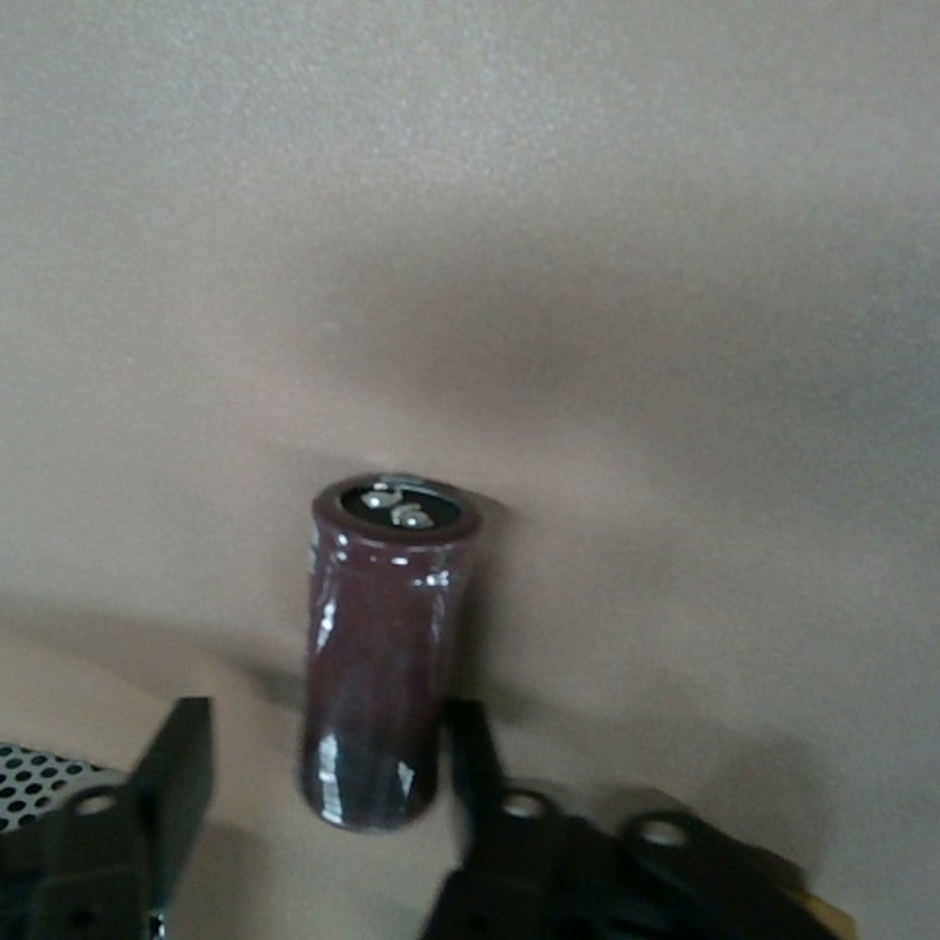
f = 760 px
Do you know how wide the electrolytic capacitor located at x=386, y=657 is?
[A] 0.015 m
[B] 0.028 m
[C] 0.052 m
B
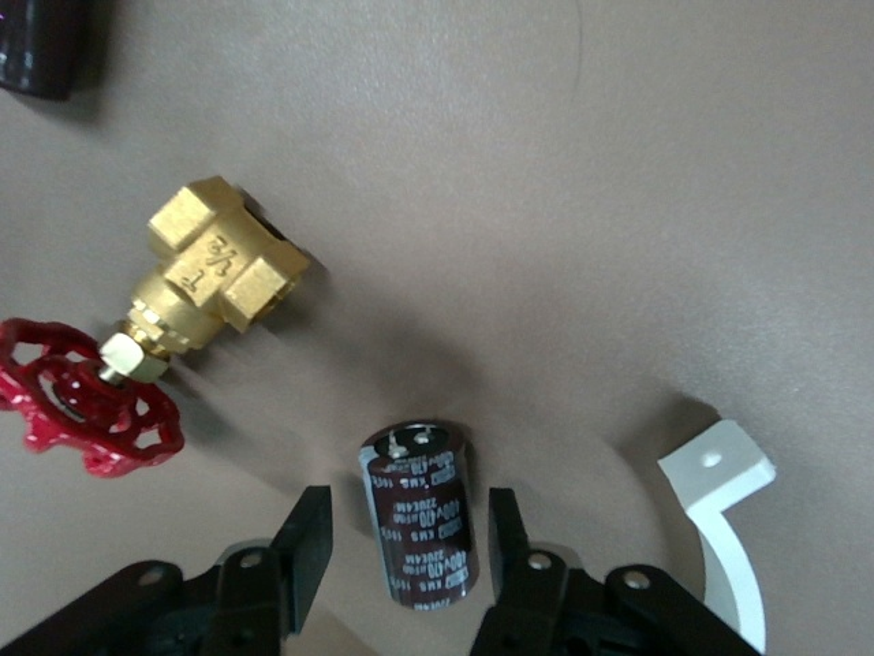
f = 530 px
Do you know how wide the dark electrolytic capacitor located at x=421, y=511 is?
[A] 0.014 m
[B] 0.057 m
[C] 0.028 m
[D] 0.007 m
C
